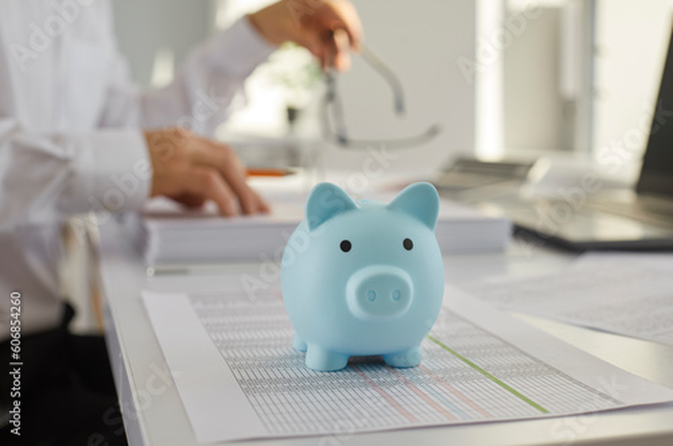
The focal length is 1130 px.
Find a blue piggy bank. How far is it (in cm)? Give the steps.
Location: (364, 276)
Endpoints: (331, 369), (411, 185)
Apparent size = √((411 - 331)² + (369 - 185)²) = 201 px
Actual size ≈ 10.4 cm
Distance from the camera = focal length · actual size / apparent size = 1130 · 10.4 / 201 = 58.5 cm
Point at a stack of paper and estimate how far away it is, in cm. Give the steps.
Location: (277, 229)
Endpoints: (143, 235), (509, 227)
Apparent size = √((509 - 143)² + (235 - 227)²) = 366 px
Actual size ≈ 27.2 cm
Distance from the camera = focal length · actual size / apparent size = 1130 · 27.2 / 366 = 84.0 cm
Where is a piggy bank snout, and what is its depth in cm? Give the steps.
Location: (378, 293)
Endpoints: (346, 297), (412, 289)
Apparent size = √((412 - 346)² + (297 - 289)²) = 66 px
Actual size ≈ 3.4 cm
Distance from the camera = focal length · actual size / apparent size = 1130 · 3.4 / 66 = 58.2 cm
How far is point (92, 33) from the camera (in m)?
1.148
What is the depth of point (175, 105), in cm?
120.3
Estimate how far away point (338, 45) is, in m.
0.992
